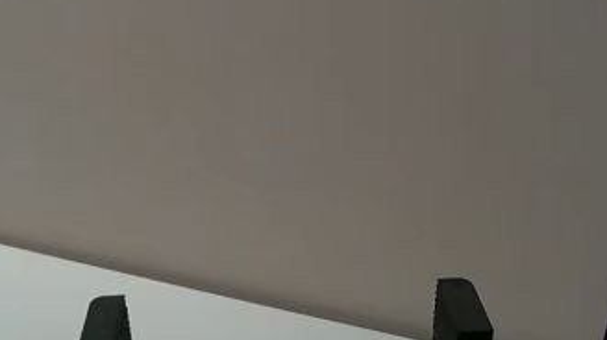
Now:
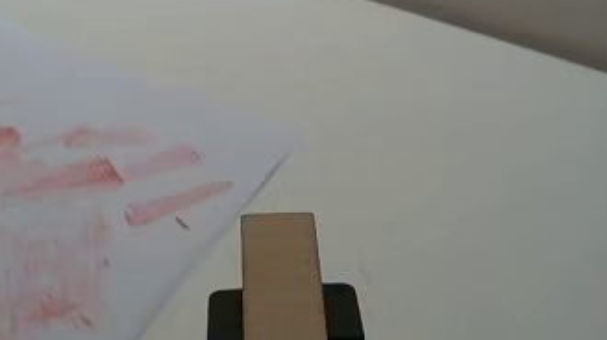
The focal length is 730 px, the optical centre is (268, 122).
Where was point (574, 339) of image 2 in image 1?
out of view
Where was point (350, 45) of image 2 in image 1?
out of view
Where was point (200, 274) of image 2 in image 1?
out of view
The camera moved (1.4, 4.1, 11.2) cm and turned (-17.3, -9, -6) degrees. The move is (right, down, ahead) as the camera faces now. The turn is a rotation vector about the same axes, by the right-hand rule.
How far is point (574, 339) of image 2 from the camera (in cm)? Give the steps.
Match in image 1: out of view, so can't triangulate
Estimated depth ≈ 23.4 cm
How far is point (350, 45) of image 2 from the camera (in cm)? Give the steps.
Match in image 1: out of view, so can't triangulate
Estimated depth ≈ 35.4 cm
